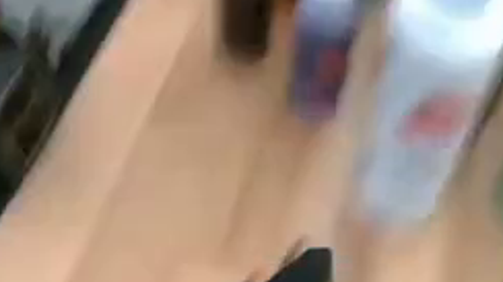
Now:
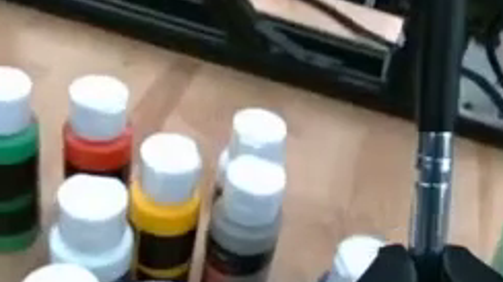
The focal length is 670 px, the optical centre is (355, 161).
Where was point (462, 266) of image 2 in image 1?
on the gripper
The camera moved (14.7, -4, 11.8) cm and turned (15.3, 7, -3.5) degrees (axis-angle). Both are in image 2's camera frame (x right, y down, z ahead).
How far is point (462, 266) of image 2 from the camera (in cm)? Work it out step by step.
Same point in image 1: it moves with the camera, so can't triangulate
Depth by eye ~ 9.6 cm
